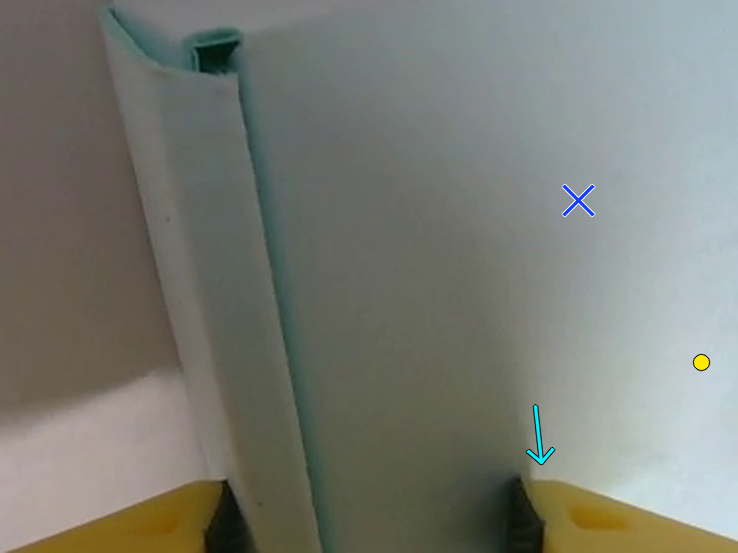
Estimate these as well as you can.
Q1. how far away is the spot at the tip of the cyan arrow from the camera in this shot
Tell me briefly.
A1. Around 98 millimeters.

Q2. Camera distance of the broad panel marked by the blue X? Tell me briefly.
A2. About 85 millimeters.

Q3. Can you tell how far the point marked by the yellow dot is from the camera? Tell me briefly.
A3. The camera is 103 millimeters from the point marked by the yellow dot.

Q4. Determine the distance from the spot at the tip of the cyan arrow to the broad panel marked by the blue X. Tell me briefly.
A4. About 34 millimeters, straight-line.

